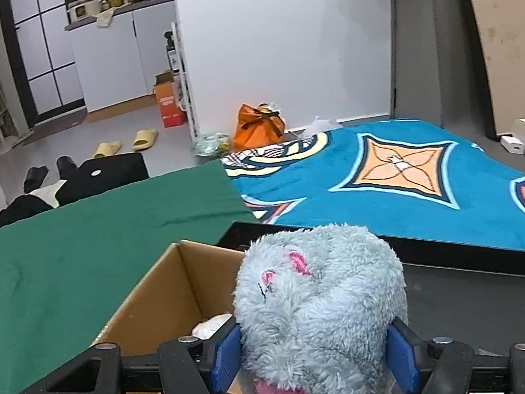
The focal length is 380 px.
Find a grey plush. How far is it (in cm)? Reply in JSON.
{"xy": [318, 298], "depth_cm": 11.7}
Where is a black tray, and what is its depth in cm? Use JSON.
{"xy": [488, 298], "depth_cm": 35.5}
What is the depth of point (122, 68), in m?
2.226
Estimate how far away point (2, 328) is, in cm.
36.6
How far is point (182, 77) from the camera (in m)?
1.601
